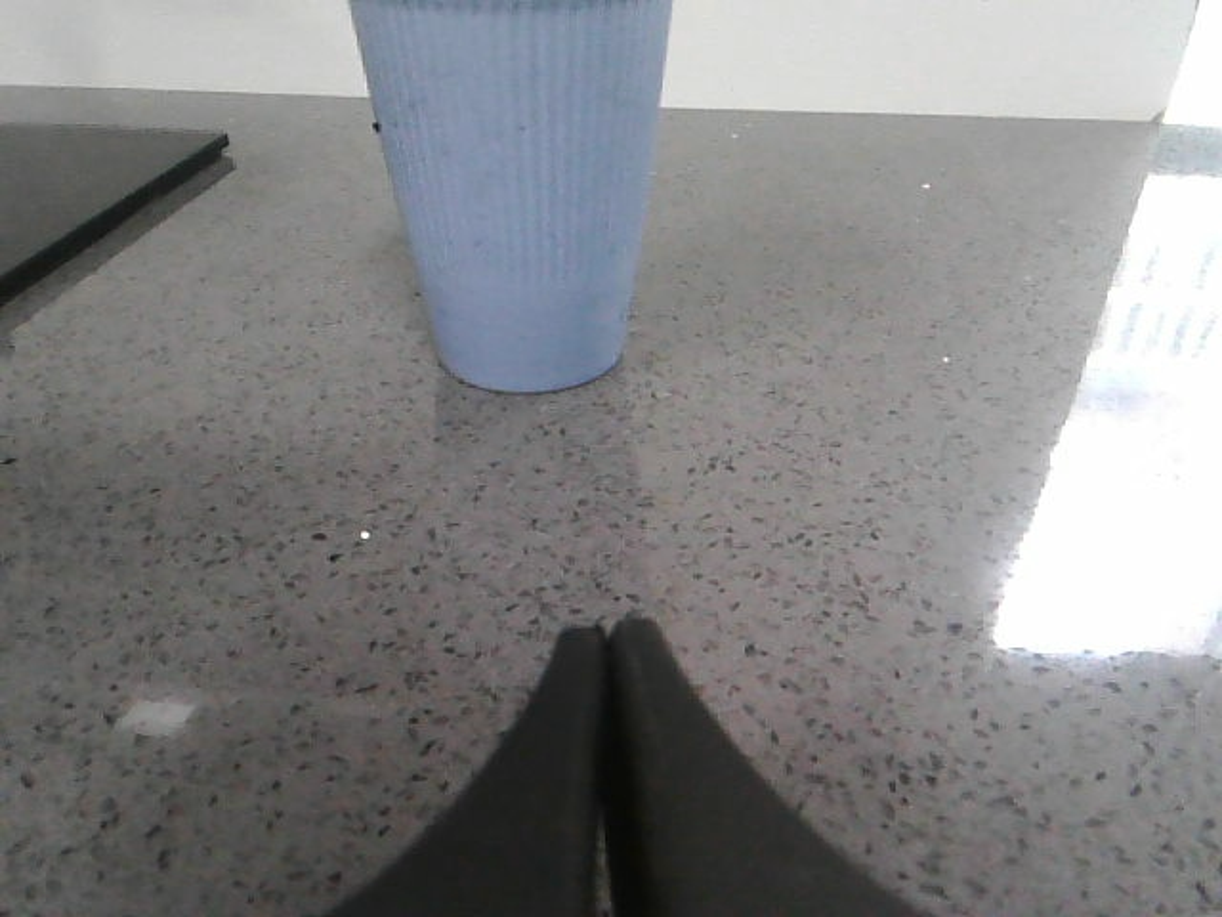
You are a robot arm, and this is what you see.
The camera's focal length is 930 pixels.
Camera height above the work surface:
0.14 metres
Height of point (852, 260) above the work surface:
0.00 metres
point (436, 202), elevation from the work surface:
0.06 metres
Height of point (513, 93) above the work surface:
0.09 metres
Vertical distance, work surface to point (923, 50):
0.03 metres
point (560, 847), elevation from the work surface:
0.08 metres
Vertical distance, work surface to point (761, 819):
0.07 metres
